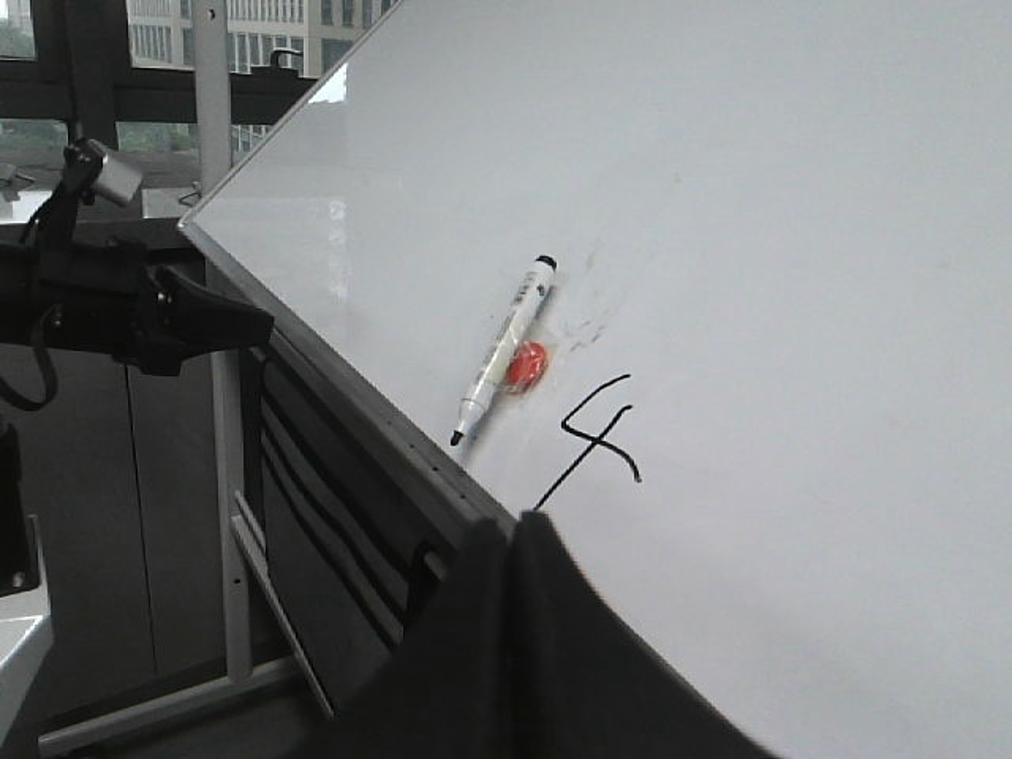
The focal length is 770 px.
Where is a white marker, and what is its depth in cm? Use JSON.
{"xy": [532, 293], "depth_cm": 45.7}
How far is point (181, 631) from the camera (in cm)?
122.4
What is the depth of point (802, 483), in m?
0.309
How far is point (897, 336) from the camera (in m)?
0.323
